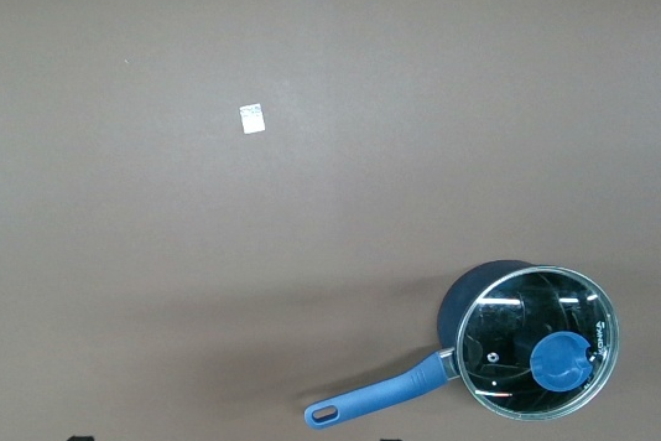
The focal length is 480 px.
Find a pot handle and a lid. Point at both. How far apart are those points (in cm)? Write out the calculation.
Pot handle: pixel (433, 372), depth ≈ 51.5 cm
Lid: pixel (539, 336), depth ≈ 48.9 cm
Gap in the image plane ≈ 10.8 cm
Depth gap = 51.5 - 48.9 = 2.6 cm
Distance = √(gap in the image plane² + depth gap²) = √(10.8² + 2.6²) = 11.1 cm
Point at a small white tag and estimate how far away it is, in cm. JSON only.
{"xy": [253, 118], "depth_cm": 55.6}
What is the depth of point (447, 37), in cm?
53.7
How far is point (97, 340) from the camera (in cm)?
60.2
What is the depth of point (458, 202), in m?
0.565
